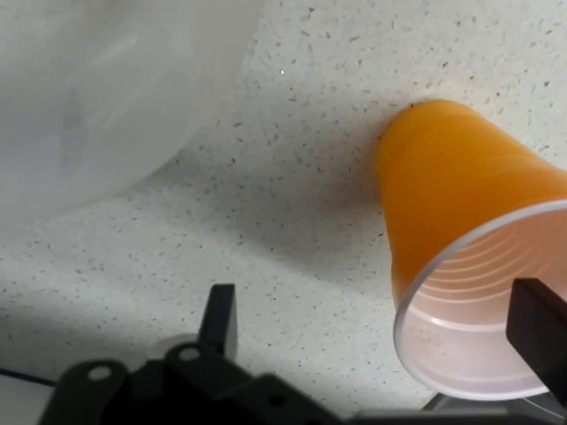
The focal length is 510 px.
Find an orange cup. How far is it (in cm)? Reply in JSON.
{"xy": [497, 219], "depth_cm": 15.5}
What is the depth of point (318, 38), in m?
0.229
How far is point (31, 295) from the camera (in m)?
0.321
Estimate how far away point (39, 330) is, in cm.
34.0
